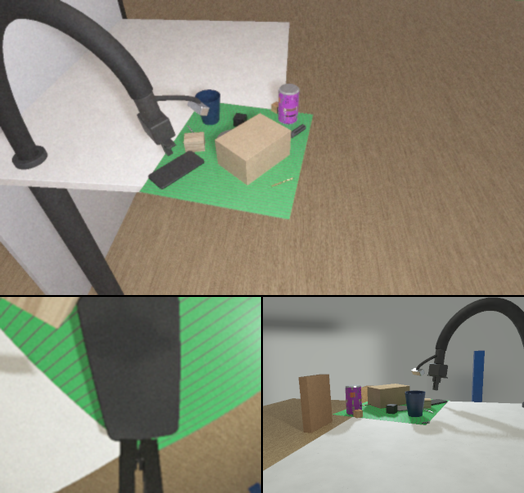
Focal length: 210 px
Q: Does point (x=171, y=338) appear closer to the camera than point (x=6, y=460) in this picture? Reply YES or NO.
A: YES
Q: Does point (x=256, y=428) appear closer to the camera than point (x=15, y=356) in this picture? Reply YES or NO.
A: NO
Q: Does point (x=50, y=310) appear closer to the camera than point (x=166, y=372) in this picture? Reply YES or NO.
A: YES
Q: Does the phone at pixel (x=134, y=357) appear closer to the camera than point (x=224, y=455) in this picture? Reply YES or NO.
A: YES
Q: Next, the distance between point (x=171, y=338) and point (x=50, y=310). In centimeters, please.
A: Roughly 9cm
